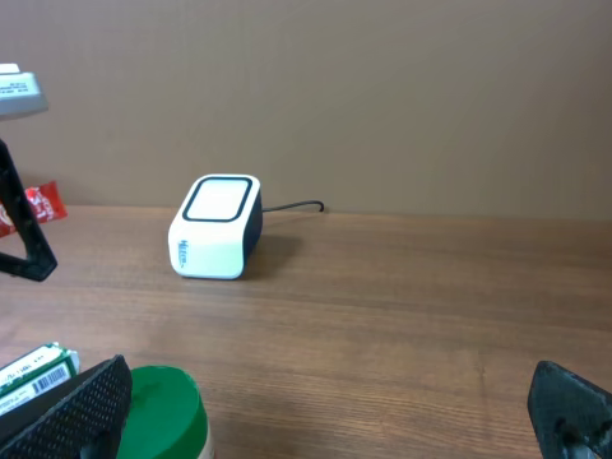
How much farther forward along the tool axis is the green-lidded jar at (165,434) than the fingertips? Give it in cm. ~6.9 cm
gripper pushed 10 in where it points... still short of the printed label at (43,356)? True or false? False
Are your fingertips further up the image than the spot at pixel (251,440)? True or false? True
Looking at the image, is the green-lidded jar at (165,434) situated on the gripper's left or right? Left
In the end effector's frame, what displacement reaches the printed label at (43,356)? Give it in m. 0.231 m left / 0.159 m down / 0.184 m forward
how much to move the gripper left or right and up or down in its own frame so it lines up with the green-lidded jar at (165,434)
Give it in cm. 8.1 cm left / 10.5 cm down
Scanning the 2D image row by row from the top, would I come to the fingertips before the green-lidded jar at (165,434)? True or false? True
